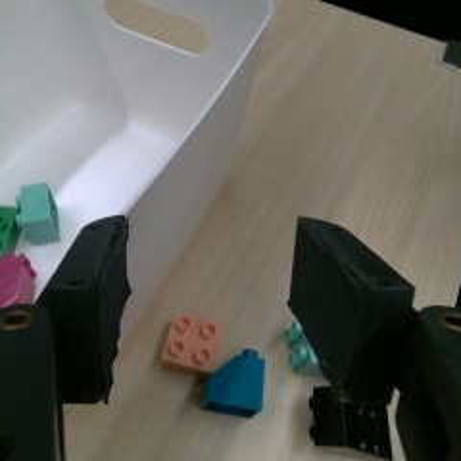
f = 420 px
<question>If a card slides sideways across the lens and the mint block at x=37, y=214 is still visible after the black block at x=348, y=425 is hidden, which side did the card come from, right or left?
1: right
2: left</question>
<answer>1</answer>
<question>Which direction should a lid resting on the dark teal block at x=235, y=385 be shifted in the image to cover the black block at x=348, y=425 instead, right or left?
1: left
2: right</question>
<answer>2</answer>
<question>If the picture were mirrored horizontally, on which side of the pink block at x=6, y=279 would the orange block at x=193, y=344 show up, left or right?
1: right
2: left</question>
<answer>2</answer>
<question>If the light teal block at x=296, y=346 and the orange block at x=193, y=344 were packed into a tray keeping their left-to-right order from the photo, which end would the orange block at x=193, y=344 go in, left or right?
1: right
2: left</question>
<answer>2</answer>
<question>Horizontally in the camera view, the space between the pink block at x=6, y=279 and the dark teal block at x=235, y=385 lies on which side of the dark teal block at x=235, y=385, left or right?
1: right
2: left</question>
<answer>2</answer>
